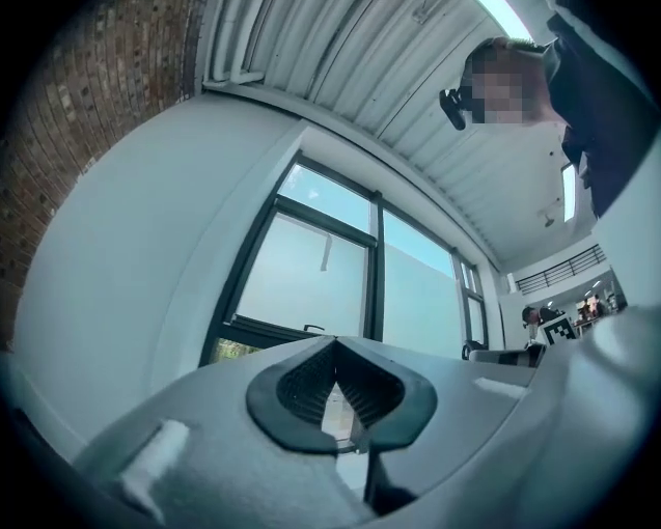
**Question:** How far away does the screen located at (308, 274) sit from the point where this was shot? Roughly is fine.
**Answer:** 97cm

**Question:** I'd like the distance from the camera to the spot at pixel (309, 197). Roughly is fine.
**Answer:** 122cm

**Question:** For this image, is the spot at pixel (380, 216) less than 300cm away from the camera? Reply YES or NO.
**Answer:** YES

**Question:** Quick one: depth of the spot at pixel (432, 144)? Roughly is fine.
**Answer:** 118cm

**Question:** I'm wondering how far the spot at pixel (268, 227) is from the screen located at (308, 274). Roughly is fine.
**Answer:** 37cm

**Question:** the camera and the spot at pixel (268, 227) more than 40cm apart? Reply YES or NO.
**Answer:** YES

